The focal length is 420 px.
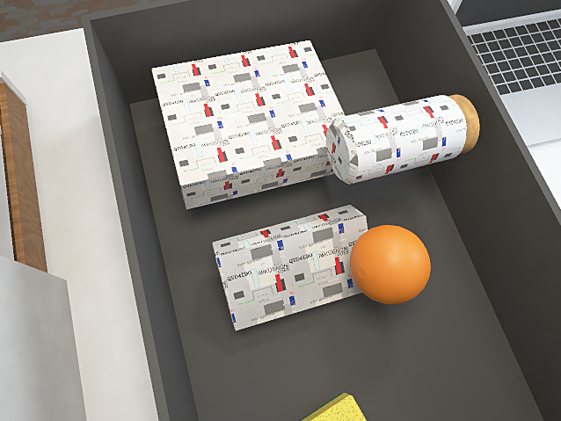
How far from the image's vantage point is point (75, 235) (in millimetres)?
539

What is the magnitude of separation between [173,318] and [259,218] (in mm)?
166

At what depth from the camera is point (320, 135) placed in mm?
485

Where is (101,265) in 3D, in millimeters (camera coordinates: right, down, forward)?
(-227, 70, 531)

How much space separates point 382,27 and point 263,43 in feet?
0.602

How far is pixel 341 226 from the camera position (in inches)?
18.77

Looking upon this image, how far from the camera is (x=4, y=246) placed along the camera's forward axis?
0.423 metres

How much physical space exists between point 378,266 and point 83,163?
41.3 cm

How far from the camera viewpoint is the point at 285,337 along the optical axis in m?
0.521

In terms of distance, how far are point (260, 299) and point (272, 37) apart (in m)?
0.341

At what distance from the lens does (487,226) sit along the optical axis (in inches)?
20.35

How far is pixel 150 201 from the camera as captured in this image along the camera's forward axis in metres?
0.557

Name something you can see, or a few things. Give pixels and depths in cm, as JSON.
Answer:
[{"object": "jar", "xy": [401, 137], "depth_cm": 42.1}, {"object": "laptop", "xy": [544, 30], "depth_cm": 68.6}, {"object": "box", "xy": [289, 265], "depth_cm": 47.6}]

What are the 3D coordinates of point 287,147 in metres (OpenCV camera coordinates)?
(0.007, -0.071, 0.474)

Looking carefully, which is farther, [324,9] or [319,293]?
[324,9]

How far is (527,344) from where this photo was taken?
50.8 centimetres
